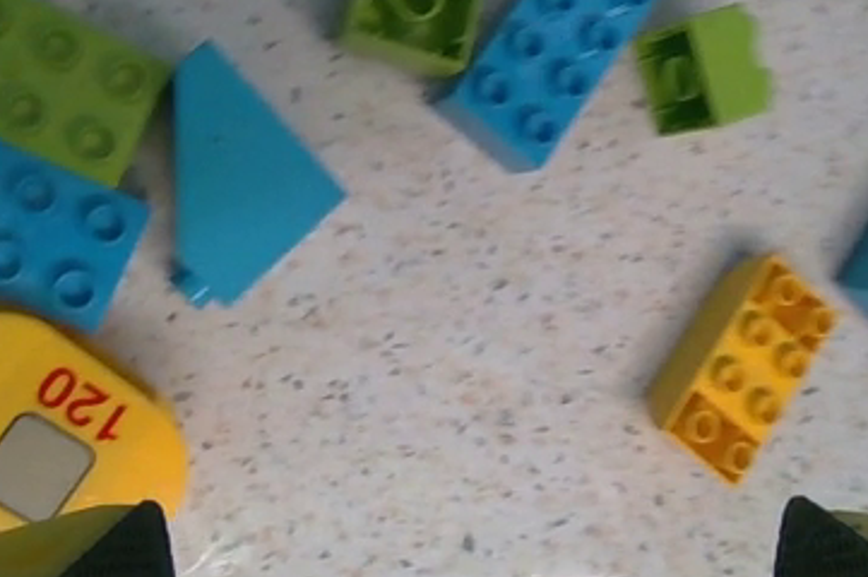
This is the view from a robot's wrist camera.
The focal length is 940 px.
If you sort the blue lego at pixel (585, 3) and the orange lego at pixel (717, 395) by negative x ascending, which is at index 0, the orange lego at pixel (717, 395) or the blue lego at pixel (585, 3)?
the orange lego
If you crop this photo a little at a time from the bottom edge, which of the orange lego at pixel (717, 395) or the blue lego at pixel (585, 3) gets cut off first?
the orange lego
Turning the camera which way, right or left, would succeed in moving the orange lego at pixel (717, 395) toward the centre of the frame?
right
